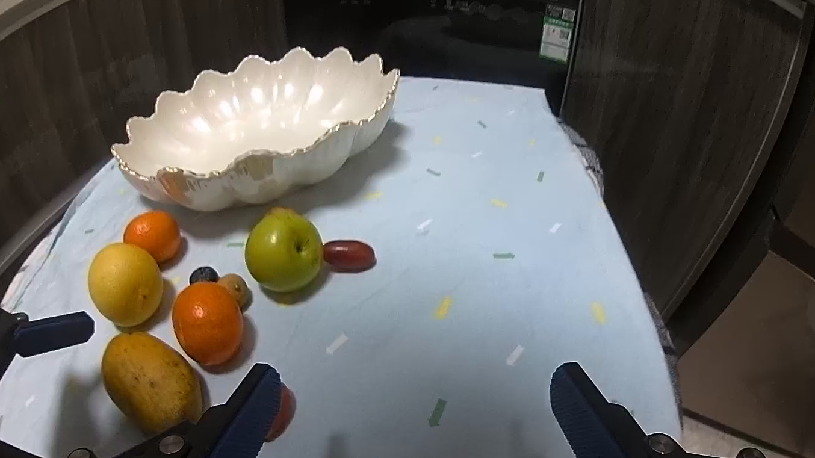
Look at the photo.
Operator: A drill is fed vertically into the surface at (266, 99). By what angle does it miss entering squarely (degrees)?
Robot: 45°
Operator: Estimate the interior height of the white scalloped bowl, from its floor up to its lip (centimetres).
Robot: 6 cm
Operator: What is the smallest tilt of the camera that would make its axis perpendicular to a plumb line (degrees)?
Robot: 41°
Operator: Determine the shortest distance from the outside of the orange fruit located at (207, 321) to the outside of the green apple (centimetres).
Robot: 2 cm
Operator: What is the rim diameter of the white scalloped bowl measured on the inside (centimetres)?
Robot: 27 cm
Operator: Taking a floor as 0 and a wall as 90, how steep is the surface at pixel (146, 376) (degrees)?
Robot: 13°
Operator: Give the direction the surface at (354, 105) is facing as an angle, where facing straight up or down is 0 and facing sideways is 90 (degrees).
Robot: 46°
